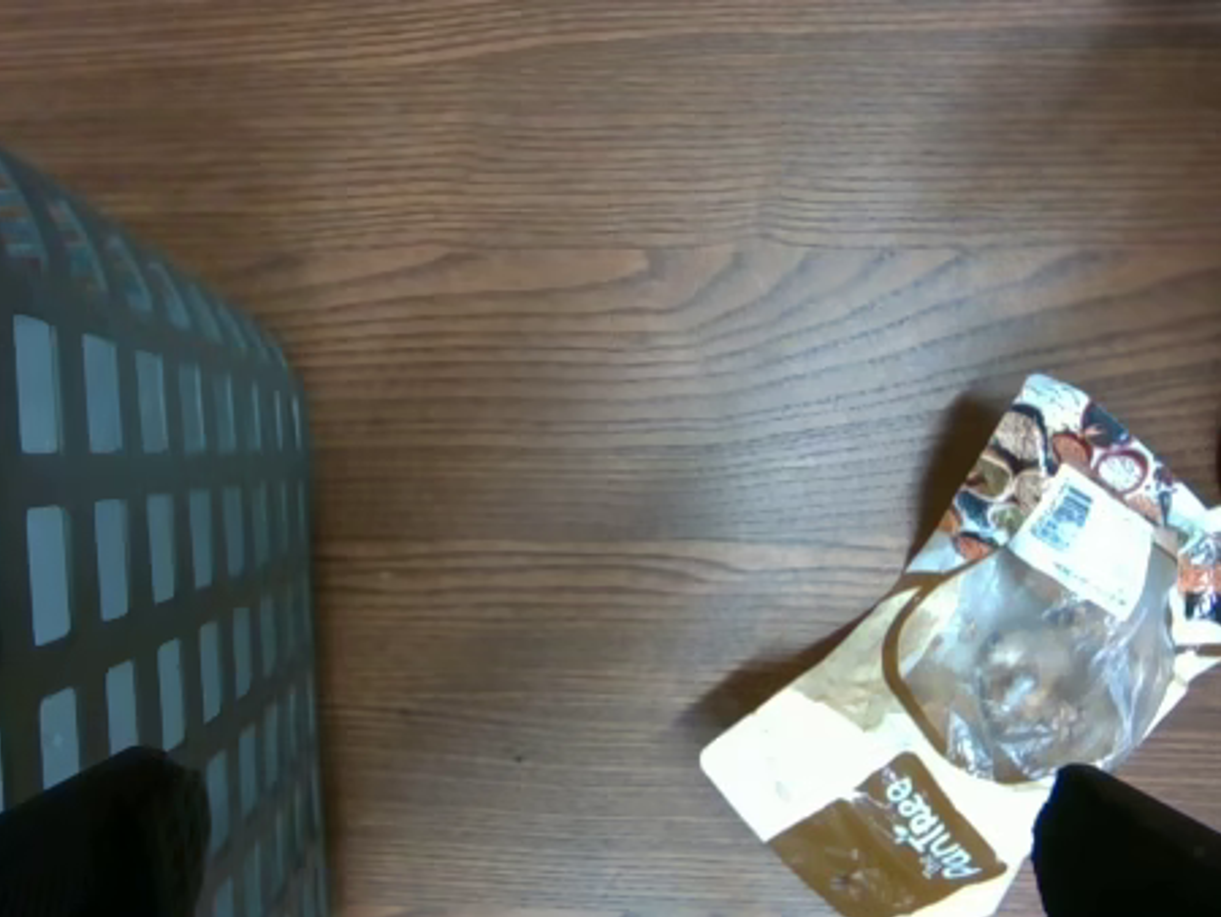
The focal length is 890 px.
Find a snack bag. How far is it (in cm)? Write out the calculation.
Location: (1008, 674)
Edges: (819, 894), (1178, 484)
Span in the image = √((1178 - 819)² + (894 - 484)²) = 545 px
Real span ≈ 20.8 cm
Distance from the camera = focal length × real span / span in the image = 890 × 20.8 / 545 = 34.0 cm
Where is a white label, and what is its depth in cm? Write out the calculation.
Location: (1081, 541)
Edges: (1037, 507), (1143, 577)
Span in the image = √((1143 - 1037)² + (577 - 507)²) = 127 px
Real span ≈ 4.8 cm
Distance from the camera = focal length × real span / span in the image = 890 × 4.8 / 127 = 33.6 cm
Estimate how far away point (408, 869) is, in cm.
38.7
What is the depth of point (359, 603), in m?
0.382
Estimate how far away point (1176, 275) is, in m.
0.360
